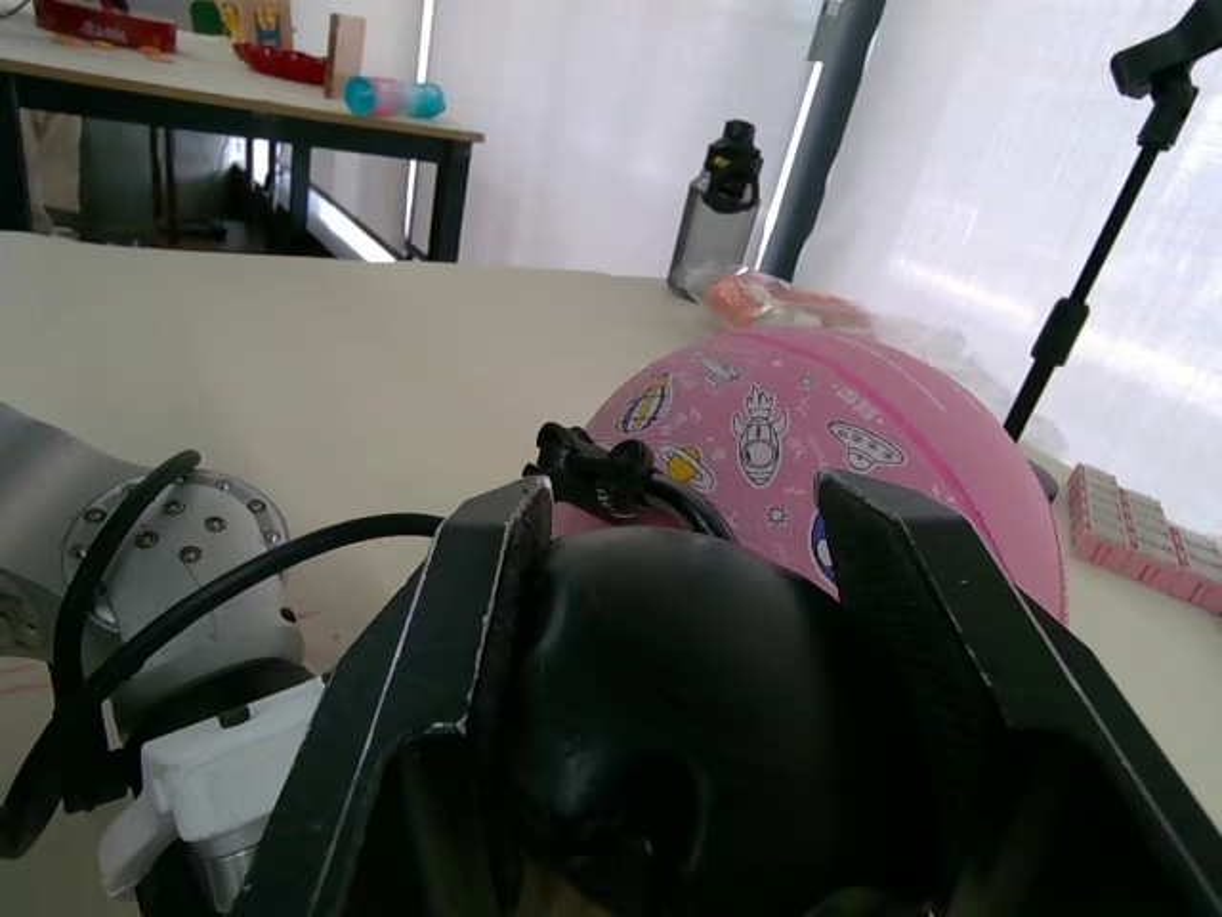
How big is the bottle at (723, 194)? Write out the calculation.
True span ~ 18.2 cm
Endpoints: (705, 274), (741, 121)
Span in the image = sqrt((741 - 705)**2 + (274 - 121)**2) = 157 px
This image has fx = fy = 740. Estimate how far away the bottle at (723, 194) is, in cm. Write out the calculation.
Distance = focal length * true span / span in the image = 740 * 18.2 / 157 = 85.8 cm
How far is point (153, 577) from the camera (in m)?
0.208
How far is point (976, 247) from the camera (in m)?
0.881
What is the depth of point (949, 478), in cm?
19.5
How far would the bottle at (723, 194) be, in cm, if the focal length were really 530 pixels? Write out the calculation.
Distance = focal length * true span / span in the image = 530 * 18.2 / 157 = 61.4 cm
